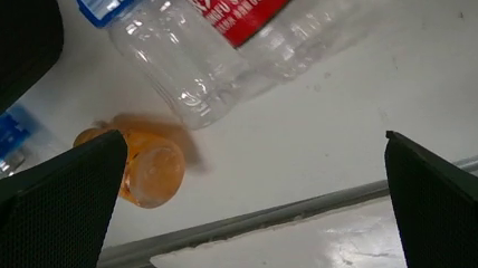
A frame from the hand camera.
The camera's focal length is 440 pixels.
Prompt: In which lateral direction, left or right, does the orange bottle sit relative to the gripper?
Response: left

